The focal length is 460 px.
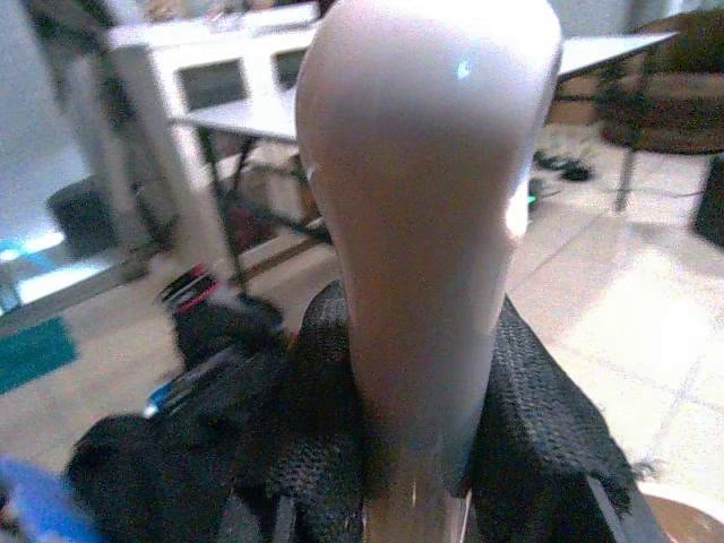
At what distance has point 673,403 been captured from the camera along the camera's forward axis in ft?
3.277

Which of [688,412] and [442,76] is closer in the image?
[442,76]

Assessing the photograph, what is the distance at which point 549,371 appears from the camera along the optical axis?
0.218ft

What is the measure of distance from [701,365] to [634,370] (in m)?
0.155

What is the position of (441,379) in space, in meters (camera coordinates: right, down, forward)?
(0.010, 0.013, 0.057)

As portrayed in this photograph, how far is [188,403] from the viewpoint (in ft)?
2.867

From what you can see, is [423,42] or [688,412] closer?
[423,42]

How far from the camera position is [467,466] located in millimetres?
70

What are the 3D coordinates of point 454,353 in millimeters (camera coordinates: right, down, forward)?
(11, 10, 56)

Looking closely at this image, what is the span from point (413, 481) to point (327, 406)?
0.019m

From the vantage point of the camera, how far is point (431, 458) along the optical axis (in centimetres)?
6.5

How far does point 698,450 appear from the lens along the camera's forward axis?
0.898m

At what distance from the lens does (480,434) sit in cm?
6.8

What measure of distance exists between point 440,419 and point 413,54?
0.153ft

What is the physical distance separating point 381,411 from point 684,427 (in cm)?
114.0

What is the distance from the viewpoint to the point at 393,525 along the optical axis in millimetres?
72

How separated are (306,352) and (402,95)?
0.037 metres

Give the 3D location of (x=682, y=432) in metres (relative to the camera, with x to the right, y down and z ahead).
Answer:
(0.646, 0.324, 0.936)

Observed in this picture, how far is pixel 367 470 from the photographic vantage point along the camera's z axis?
0.221 feet

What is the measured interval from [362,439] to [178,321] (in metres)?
1.065
